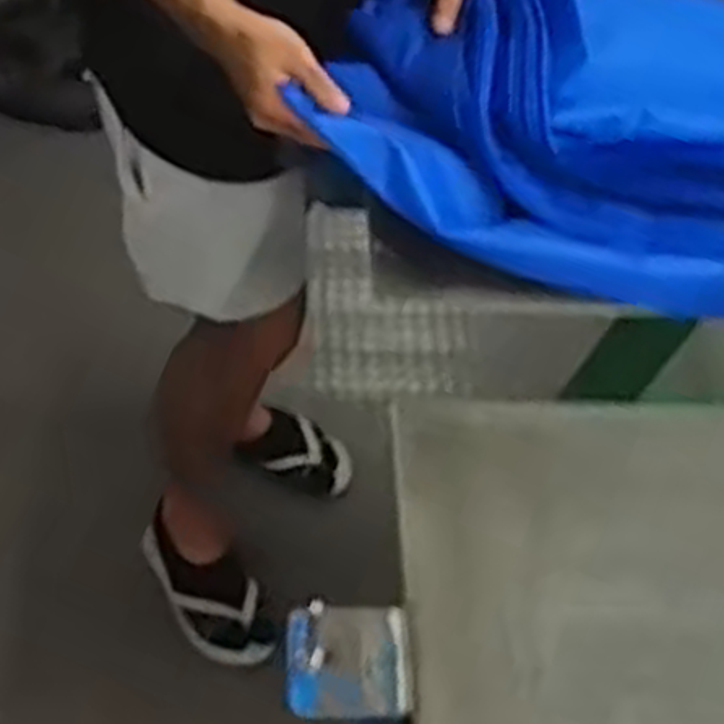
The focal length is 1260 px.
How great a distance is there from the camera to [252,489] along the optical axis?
1.81m

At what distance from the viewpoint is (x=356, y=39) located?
3.744ft

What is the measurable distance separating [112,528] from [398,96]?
840 mm

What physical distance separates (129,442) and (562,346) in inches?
30.50

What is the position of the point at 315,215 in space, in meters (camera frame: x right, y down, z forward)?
(-0.081, -0.256, 2.166)

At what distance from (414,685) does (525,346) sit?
1363 millimetres

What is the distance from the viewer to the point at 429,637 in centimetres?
80.6

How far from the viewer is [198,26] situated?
3.178 feet

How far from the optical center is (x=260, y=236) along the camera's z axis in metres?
1.27

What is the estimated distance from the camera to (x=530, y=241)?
99.4cm

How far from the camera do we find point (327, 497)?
1.83 metres

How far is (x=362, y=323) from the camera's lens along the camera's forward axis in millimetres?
2020

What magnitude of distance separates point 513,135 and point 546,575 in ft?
1.26

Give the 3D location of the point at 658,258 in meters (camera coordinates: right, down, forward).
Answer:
(0.232, -0.082, 0.985)

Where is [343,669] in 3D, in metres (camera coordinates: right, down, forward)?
(-0.012, 0.189, 0.790)

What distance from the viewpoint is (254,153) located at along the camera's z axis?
1.26 m

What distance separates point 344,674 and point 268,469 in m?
1.04

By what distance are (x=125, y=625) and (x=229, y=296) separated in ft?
1.93
